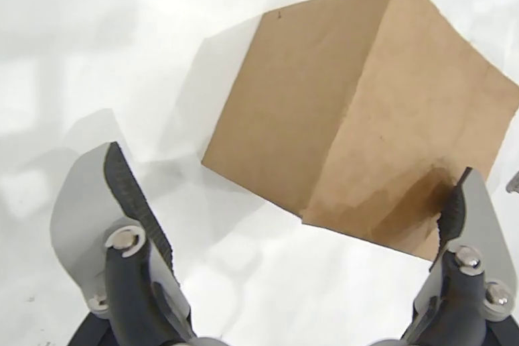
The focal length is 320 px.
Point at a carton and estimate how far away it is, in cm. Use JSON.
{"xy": [362, 112], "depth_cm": 9.4}
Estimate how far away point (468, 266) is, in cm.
8.0
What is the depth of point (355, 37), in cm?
9.7
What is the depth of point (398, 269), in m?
0.285
